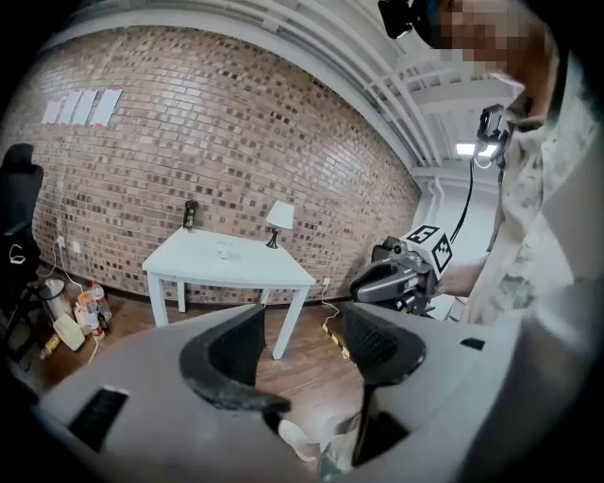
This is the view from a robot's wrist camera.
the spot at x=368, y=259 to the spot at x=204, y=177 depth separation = 123.7cm
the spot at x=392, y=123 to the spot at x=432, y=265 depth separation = 123.1cm
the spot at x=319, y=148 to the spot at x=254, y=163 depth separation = 19.3cm
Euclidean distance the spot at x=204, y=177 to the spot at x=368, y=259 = 224.3cm
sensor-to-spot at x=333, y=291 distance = 190.4cm
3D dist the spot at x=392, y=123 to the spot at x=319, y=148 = 129.4cm
